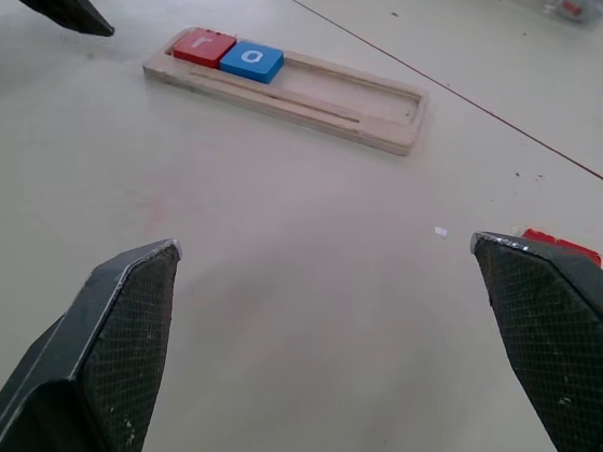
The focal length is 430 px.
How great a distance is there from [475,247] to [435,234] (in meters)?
0.081

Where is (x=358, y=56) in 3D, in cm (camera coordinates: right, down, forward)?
(3.7, -11.1, 28.4)

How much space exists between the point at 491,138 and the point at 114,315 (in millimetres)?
225

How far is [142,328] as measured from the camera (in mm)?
74

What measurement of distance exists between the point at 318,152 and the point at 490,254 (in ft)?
0.439

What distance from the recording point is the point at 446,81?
0.271 meters

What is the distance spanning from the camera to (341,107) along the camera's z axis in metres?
0.238

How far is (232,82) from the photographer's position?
247 millimetres

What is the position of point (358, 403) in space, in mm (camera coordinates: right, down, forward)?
(17, 54, 129)

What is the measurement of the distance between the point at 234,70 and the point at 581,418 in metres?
0.237

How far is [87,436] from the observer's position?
59 millimetres

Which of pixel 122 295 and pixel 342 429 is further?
pixel 342 429

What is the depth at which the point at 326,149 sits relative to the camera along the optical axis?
0.725 feet

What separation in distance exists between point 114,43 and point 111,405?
27.0 cm

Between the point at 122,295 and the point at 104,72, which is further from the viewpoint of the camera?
the point at 104,72

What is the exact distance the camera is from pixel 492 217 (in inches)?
7.68

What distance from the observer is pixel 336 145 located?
0.224 metres

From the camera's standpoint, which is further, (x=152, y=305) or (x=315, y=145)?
(x=315, y=145)

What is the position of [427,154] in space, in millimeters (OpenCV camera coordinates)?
(65, -37, 224)

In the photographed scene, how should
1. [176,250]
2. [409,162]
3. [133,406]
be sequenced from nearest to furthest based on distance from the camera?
1. [133,406]
2. [176,250]
3. [409,162]

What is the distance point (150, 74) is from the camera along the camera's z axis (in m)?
0.249

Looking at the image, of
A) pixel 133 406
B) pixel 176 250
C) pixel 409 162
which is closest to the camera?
pixel 133 406

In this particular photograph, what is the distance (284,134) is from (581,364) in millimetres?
181
